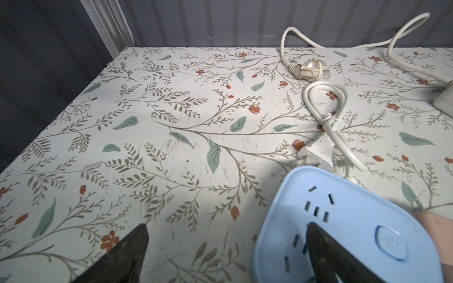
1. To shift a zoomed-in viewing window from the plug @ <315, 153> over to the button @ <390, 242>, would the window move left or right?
right
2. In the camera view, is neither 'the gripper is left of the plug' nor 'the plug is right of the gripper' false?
yes
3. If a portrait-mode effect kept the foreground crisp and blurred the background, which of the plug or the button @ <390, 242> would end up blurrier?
the plug
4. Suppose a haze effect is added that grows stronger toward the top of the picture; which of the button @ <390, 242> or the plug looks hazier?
the plug
